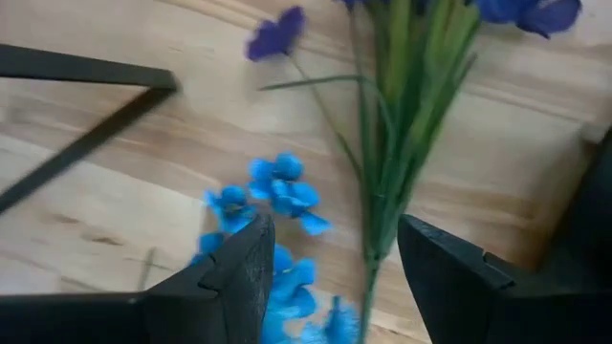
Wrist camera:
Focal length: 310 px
Estimate the real-world distance between point x=191, y=152 and point x=286, y=166. In centimetres, please.
=> 5.9 cm.
How far is point x=189, y=79 from point x=384, y=306 (centimetres)?
=> 17.4 cm.
How far away from the viewer does point x=348, y=278 sit (centimetres)?
=> 18.4 cm.
Could you estimate how far point x=225, y=94 is from the camera (centimetres)?
=> 17.1 cm.
Range to point x=79, y=97 (centimetres)?
=> 18.8 cm.
How far off is point x=189, y=79 from whoever took this picture (centimetres)?
=> 17.3 cm.
